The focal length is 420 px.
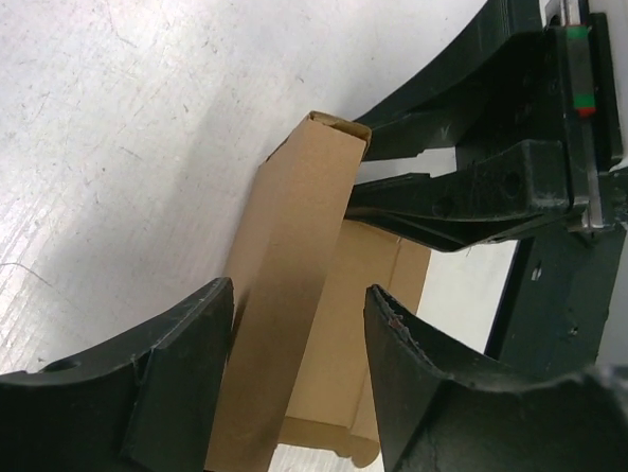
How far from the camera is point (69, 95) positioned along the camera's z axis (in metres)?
0.18

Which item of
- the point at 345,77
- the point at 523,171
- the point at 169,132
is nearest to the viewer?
the point at 523,171

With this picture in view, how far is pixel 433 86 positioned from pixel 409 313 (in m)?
0.11

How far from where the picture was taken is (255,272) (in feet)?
0.48

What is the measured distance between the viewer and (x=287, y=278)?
146 millimetres

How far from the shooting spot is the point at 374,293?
0.430 ft

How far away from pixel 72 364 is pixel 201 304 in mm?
44

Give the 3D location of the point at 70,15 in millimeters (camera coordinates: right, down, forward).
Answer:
(-110, -99, 186)

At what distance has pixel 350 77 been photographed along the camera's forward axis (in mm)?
263

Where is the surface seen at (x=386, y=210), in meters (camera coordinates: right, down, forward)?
(0.032, -0.011, 0.185)

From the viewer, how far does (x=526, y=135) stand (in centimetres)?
15.0

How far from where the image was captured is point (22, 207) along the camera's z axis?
17.4 centimetres

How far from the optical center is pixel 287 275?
0.15 m

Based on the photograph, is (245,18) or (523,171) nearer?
(523,171)

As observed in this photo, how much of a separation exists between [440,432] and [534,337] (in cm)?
33.3

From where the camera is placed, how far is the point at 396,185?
0.18 m

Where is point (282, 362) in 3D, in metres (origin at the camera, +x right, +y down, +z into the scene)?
(-0.011, 0.044, 0.143)

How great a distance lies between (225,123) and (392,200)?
0.328ft

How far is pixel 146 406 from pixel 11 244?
0.14 metres

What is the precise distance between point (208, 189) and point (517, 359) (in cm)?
27.7

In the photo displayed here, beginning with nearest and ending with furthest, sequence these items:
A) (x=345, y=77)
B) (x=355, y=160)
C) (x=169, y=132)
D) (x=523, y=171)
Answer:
(x=523, y=171)
(x=355, y=160)
(x=169, y=132)
(x=345, y=77)

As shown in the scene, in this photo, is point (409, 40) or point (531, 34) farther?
point (409, 40)

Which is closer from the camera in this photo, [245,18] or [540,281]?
[245,18]
